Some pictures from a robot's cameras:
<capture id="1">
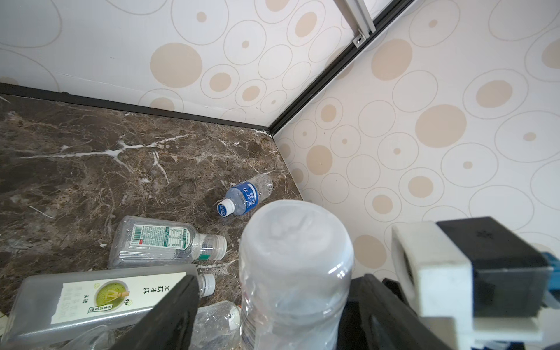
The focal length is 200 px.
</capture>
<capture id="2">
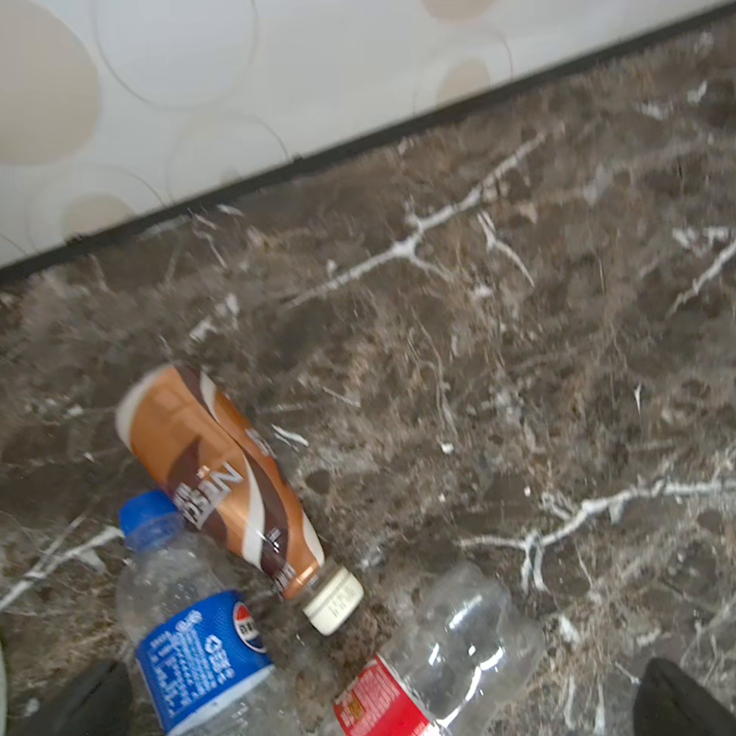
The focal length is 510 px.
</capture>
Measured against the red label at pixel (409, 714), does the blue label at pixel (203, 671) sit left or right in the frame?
left
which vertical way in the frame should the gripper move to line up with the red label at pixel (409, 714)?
down
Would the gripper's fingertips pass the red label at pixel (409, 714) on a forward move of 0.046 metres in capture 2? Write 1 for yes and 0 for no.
0
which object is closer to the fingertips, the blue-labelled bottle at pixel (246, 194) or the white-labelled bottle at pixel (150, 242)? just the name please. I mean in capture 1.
the white-labelled bottle
